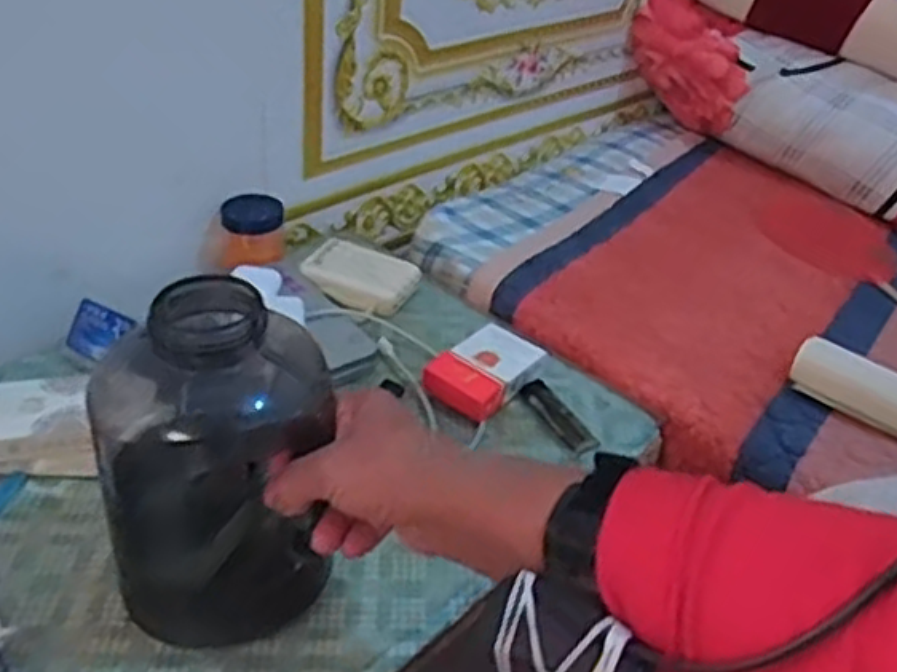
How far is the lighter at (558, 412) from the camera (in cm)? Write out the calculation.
Endpoints: (525, 382), (590, 453)
Physical size: about 7.4 cm
Size in the image = sqrt((590 - 525)^2 + (453 - 382)^2) = 96 px
Focal length: about 930 px
Distance = focal length * physical size / size in the image = 930 * 7.4 / 96 = 71.7 cm
